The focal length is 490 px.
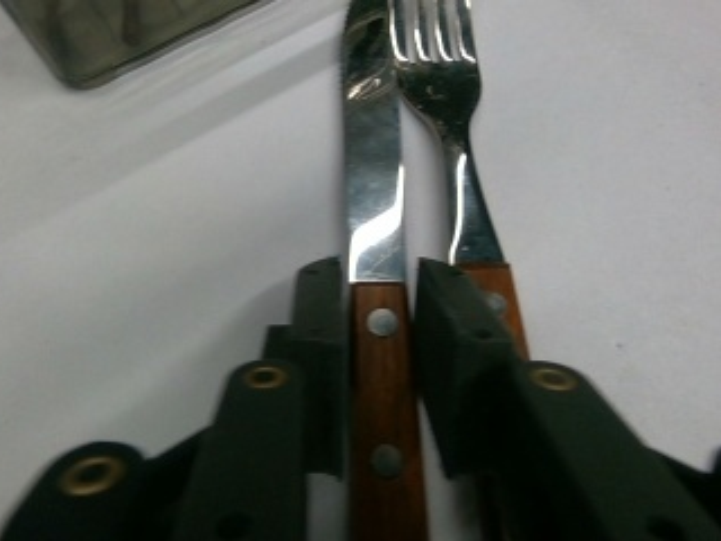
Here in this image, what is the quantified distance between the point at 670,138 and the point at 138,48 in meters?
0.146

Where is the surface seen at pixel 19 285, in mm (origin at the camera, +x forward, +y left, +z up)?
(113, 82, -4)

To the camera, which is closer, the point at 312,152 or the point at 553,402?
the point at 553,402

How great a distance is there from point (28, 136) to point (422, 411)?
0.411ft

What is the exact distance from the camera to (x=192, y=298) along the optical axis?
0.371 ft

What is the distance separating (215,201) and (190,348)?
0.038 meters

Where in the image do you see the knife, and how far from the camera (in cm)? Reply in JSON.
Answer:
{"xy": [377, 204], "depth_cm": 11.3}

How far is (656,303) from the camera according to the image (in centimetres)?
11.7

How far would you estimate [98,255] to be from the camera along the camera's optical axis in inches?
4.57

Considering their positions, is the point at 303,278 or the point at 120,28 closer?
the point at 303,278

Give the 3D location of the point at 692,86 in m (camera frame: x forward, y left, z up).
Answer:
(0.141, -0.093, 0.051)

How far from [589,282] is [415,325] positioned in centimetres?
5.2

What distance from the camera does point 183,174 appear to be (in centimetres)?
12.5

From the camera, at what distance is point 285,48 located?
0.141 metres

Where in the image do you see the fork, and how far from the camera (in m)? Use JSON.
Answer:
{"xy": [456, 136], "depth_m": 0.131}

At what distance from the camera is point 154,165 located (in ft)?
0.413

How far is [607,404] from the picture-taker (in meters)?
0.064

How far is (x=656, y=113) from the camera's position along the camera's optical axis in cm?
13.7

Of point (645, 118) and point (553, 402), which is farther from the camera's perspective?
point (645, 118)
